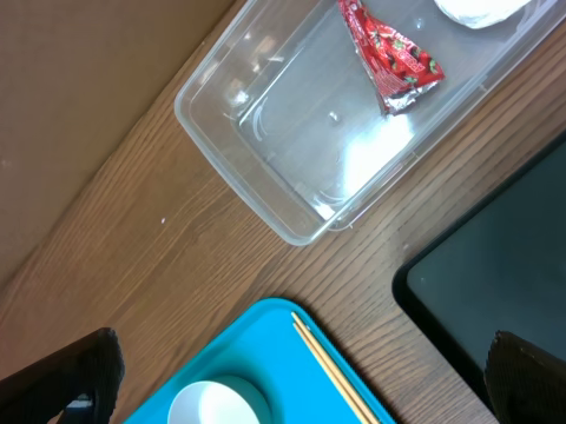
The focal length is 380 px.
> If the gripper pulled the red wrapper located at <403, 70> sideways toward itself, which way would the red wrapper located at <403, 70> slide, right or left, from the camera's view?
left
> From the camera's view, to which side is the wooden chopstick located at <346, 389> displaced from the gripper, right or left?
right
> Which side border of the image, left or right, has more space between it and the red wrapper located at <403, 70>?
left
